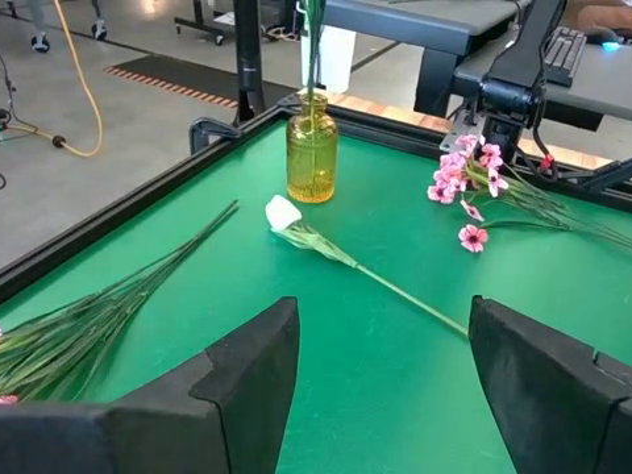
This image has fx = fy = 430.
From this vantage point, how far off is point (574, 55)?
about 92.8 centimeters
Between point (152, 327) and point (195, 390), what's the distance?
about 35.3 centimeters
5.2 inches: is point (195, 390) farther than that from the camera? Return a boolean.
false
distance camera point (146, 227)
about 50.0 centimeters
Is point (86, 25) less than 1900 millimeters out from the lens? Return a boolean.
false
